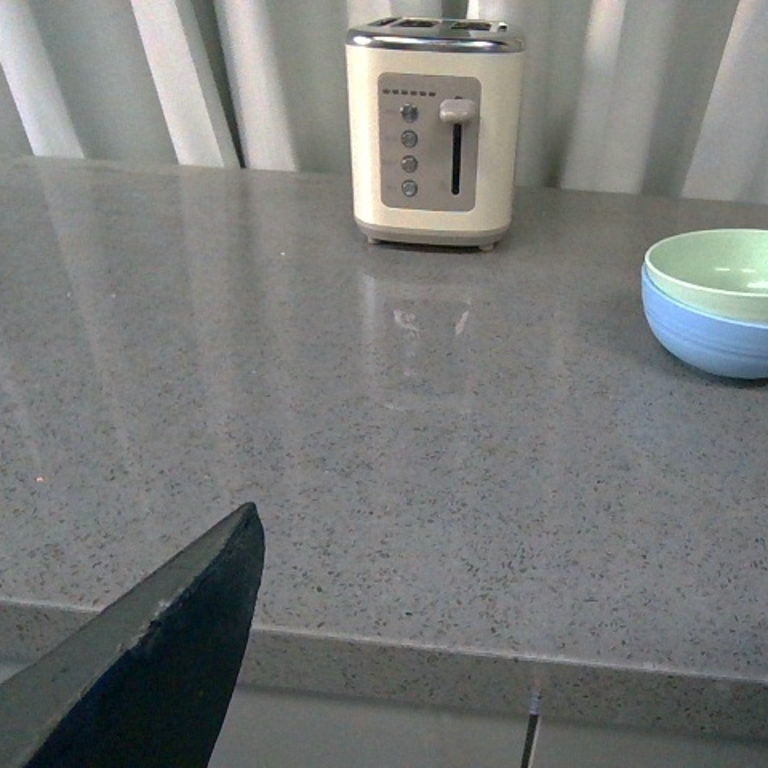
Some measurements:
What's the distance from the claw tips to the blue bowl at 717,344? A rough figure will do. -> Approx. 0.33 meters.
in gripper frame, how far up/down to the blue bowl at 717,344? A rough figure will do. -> 0.10 meters down.
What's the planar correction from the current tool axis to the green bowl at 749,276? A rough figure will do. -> 0.20 meters to the right, 0.09 meters down.
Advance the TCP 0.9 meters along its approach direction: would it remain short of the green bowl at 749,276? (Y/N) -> N.
